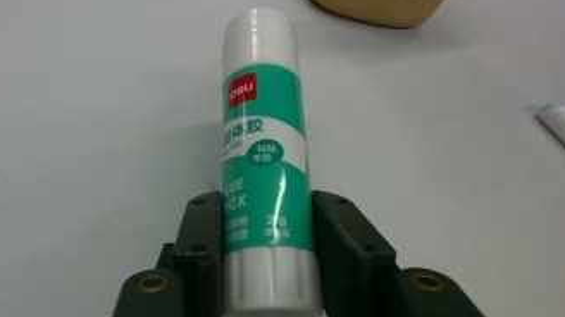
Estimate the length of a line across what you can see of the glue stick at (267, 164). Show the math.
Actual span ≈ 2.0 cm
Edge pixels: (222, 166), (307, 164)
Span in the image = sqrt((307 - 222)^2 + (166 - 164)^2) = 85 px
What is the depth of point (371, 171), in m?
0.16
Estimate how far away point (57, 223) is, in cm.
12.4
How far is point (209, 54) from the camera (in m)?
0.18
